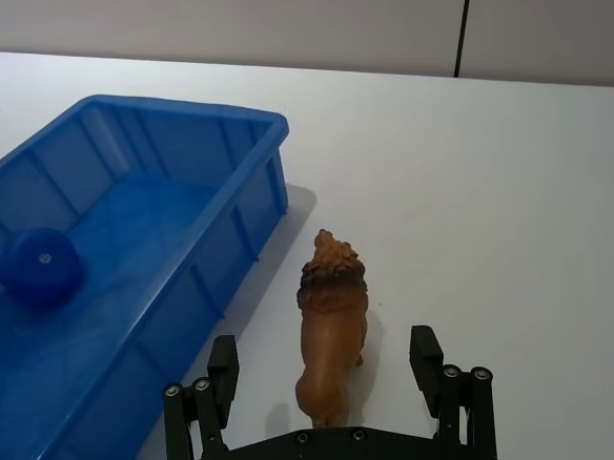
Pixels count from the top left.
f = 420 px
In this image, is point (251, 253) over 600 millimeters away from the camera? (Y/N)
N
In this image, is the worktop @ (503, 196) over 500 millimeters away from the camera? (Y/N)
N
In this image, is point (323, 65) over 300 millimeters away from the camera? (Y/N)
Y
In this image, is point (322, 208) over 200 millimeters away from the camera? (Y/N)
Y
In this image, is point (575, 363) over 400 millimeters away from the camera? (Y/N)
N
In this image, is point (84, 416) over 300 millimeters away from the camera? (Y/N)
N
